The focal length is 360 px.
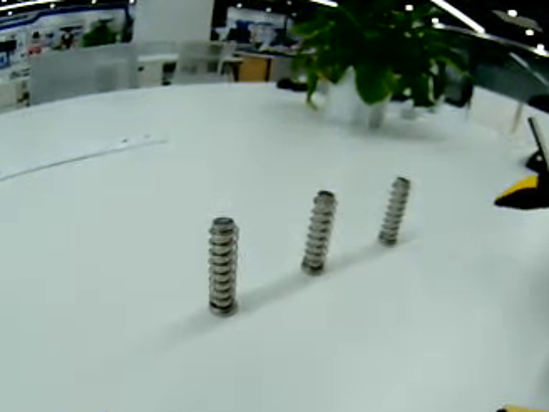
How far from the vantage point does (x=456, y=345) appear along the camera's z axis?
0.189 meters

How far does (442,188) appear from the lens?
0.451m

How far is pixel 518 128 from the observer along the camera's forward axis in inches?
45.37

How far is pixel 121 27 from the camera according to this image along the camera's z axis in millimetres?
5755

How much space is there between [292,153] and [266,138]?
3.25 inches

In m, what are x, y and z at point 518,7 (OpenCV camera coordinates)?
(3.738, -3.381, 4.005)

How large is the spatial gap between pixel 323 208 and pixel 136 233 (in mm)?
153

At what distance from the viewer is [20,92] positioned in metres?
1.942

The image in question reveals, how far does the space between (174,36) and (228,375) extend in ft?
19.786

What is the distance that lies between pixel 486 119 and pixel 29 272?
1.526m

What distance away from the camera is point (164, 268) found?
236mm

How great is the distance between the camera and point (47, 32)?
17.532 feet

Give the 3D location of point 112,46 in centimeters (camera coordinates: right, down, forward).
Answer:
(-66.6, -67.5, 124.5)

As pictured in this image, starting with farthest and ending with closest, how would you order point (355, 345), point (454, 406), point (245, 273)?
point (245, 273) > point (355, 345) > point (454, 406)

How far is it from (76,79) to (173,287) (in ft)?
4.267

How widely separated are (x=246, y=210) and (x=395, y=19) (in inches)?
20.34

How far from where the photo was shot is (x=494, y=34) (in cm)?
512.3

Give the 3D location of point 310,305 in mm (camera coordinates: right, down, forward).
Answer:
(23, 63, 216)

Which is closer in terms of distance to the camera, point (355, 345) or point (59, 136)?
point (355, 345)

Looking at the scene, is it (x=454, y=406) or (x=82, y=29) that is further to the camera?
(x=82, y=29)

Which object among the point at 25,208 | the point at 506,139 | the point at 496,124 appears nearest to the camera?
the point at 25,208

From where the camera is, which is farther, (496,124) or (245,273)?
(496,124)

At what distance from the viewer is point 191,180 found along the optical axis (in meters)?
0.380
